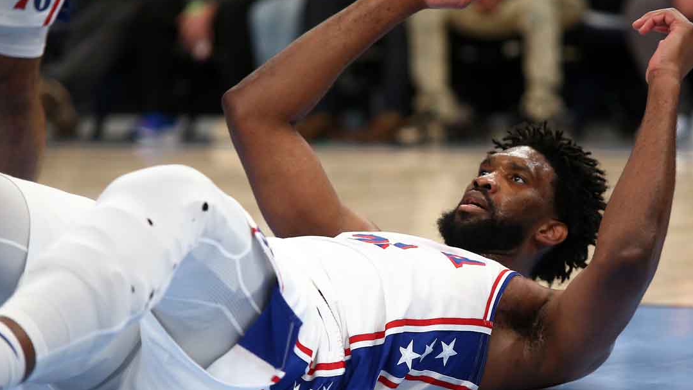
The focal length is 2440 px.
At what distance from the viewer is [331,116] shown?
17.9 meters

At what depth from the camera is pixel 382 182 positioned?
1220 centimetres

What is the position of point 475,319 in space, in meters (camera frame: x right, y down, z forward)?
(0.21, 0.20, 3.94)

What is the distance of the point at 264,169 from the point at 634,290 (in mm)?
1025

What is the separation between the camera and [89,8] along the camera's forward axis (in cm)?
1877

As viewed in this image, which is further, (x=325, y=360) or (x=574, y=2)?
(x=574, y=2)

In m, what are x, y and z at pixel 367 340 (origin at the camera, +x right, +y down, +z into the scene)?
(0.03, 0.22, 3.76)

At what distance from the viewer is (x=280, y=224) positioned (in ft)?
15.2

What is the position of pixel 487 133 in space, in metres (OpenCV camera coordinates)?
(1.04, -0.45, 17.94)

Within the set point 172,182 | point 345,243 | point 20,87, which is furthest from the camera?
point 20,87

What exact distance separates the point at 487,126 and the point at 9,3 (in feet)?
39.6

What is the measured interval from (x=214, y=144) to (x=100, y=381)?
15184 mm

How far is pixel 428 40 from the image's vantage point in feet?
52.3

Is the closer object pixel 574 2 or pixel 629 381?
pixel 629 381

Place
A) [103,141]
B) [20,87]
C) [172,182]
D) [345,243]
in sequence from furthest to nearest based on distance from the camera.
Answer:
[103,141]
[20,87]
[345,243]
[172,182]

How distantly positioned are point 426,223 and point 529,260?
4172mm

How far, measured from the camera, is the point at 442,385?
401cm

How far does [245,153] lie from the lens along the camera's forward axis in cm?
468

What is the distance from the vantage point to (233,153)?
55.3ft

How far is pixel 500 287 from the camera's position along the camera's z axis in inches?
160

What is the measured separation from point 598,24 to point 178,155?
9.45ft

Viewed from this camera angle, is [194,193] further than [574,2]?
No

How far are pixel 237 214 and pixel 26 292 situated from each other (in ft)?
1.68
